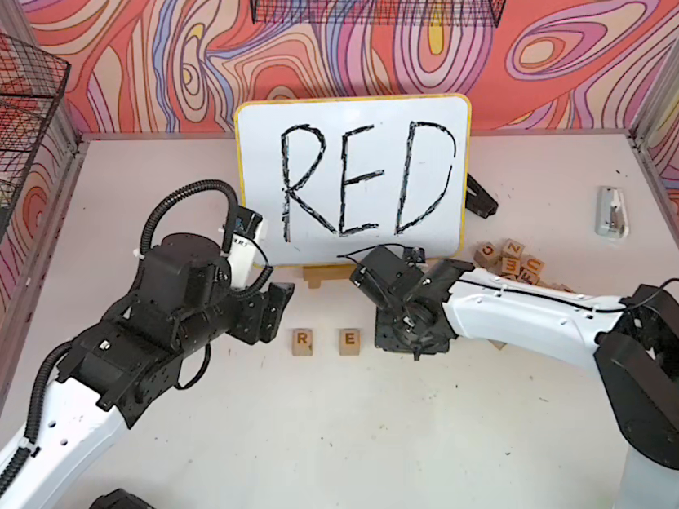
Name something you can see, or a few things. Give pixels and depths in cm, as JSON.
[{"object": "grey whiteboard eraser", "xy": [612, 205], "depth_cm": 108.6}, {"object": "whiteboard with yellow rim", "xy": [324, 180], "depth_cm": 91.2}, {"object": "black binder clip", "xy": [480, 200], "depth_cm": 109.6}]
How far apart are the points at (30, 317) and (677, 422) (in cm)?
92.6
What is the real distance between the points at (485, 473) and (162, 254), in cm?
56.4
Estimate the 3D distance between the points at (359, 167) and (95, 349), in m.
0.49
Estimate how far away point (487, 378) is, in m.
0.91
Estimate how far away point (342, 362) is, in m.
0.92
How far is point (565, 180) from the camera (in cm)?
114.3
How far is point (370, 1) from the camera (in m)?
1.05
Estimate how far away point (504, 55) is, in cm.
113.4
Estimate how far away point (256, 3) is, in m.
0.89
